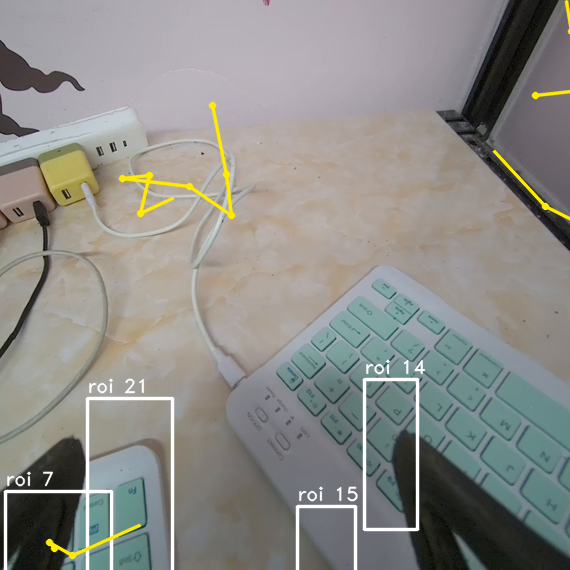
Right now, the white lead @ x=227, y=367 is 10 cm from the gripper tips.
